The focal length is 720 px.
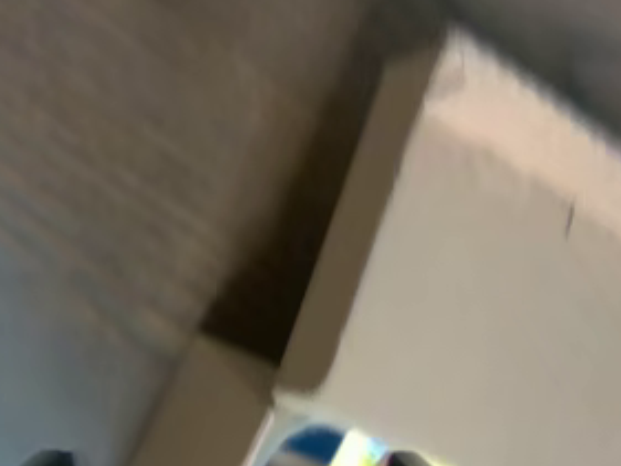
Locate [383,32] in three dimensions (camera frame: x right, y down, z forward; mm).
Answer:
(35, -99, 361)

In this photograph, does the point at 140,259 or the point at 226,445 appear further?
the point at 140,259

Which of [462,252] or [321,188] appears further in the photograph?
[321,188]

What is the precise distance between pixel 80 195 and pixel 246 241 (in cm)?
8.2

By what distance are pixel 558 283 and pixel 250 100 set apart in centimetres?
15.8

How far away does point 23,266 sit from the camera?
30.1cm

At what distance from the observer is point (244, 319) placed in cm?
35.0

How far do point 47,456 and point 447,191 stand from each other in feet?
0.698

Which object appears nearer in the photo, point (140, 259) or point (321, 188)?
point (140, 259)

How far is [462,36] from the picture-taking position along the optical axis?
1.247 feet

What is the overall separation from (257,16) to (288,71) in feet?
0.096

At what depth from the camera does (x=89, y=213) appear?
1.019 feet

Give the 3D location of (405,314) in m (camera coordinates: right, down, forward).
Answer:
(0.034, 0.031, 0.274)

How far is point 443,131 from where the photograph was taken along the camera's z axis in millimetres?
297

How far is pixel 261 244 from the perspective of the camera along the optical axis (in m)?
0.348

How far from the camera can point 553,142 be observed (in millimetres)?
302

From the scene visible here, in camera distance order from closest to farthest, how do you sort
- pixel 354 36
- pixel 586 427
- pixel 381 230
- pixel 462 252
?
1. pixel 381 230
2. pixel 462 252
3. pixel 586 427
4. pixel 354 36

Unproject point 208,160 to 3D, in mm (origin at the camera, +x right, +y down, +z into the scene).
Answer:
(-48, -34, 331)

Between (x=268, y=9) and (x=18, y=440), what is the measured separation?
22.8 cm

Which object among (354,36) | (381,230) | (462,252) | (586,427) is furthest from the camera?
(354,36)

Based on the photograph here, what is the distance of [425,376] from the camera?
276 mm

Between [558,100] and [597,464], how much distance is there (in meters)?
0.195

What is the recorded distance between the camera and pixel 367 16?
35.6 cm
